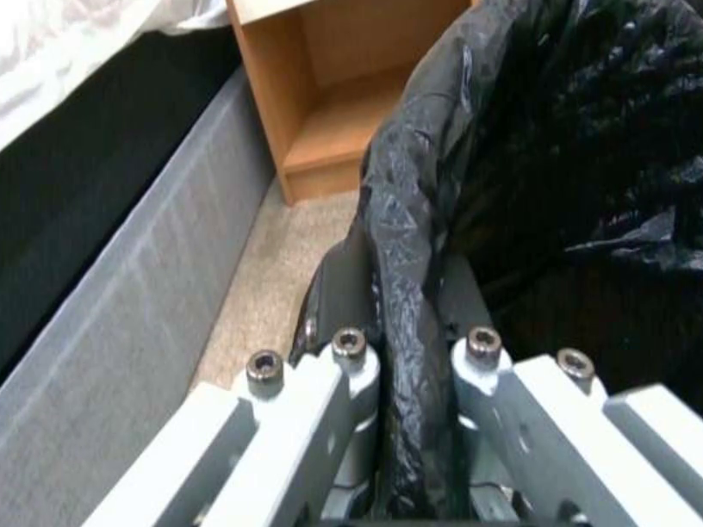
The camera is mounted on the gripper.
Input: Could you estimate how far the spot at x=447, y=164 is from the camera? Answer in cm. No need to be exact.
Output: 12 centimeters
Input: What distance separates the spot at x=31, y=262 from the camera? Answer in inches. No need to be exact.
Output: 17 inches
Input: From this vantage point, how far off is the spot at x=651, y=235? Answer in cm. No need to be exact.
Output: 19 centimeters
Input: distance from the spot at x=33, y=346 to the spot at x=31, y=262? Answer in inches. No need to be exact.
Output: 3 inches
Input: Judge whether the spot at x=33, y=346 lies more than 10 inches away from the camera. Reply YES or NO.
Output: YES
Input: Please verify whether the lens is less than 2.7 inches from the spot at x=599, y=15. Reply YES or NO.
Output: NO
